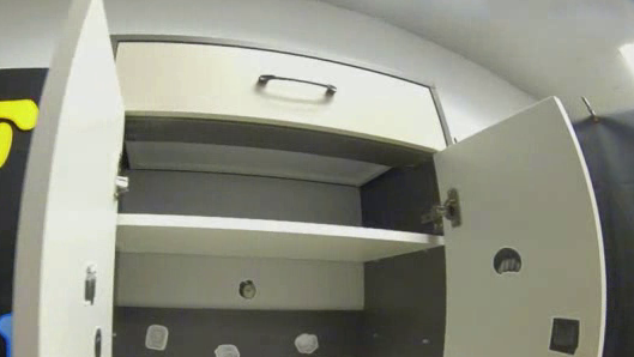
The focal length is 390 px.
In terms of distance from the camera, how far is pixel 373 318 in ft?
2.462

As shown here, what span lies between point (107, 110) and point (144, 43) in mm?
266

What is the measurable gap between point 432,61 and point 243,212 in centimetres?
134.3

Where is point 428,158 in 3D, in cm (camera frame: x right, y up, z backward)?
(19.5, 4.8, -65.4)

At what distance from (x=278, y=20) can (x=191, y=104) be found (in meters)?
1.111

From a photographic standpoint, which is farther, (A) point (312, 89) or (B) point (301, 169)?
(B) point (301, 169)

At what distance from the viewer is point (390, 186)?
0.767 metres

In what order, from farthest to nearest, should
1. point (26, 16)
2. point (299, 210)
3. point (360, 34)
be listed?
point (360, 34) > point (26, 16) > point (299, 210)

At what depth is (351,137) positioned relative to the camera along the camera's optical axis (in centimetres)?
59.2

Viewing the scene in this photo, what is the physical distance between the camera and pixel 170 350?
0.601 metres

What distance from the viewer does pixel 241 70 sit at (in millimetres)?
552

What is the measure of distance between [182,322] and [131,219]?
0.346 meters

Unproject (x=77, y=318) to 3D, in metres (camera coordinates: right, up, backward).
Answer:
(-0.158, -0.102, -0.201)

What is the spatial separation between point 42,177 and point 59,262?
0.057 m

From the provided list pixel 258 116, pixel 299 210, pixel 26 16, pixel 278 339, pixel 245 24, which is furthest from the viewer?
pixel 245 24

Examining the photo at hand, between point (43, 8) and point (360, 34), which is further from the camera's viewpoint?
point (360, 34)

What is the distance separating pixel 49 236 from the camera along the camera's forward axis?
0.516ft

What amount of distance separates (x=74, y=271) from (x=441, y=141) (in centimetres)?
60.8

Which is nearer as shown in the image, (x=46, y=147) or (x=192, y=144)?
(x=46, y=147)

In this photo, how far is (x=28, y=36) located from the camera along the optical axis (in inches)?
34.98

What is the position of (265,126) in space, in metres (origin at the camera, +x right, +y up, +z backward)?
(-0.068, 0.084, -0.541)

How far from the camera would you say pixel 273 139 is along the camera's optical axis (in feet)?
1.930

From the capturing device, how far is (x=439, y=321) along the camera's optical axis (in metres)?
0.559
